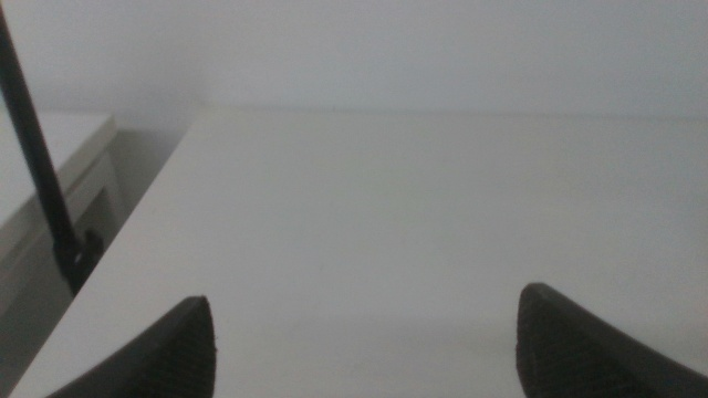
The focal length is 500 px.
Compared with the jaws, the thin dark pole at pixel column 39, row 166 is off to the left.
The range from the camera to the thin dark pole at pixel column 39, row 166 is 17 in.
